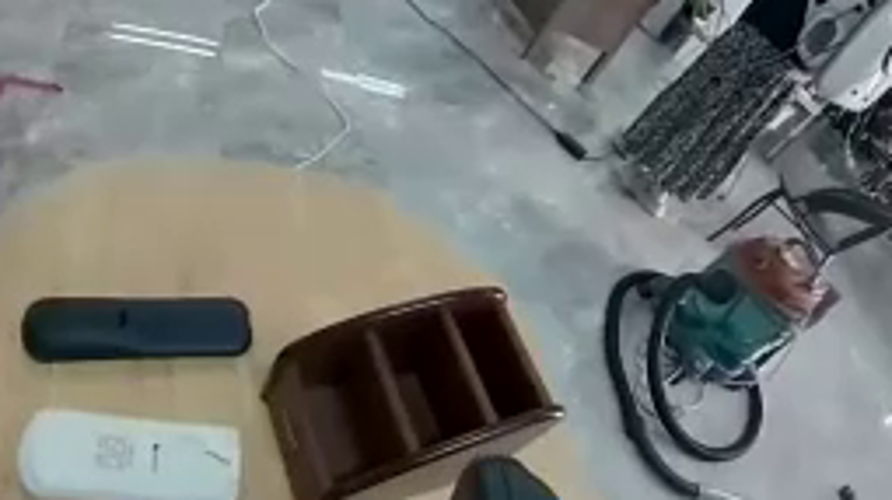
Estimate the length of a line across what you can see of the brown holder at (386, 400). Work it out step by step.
Actual span: about 17.5 cm
Edge pixels: (276, 438), (530, 360)
Span in pixels = sqrt((530 - 276)^2 + (438 - 360)^2) = 266 px
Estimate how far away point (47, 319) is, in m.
0.274
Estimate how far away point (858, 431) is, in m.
1.968
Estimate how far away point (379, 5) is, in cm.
191.3
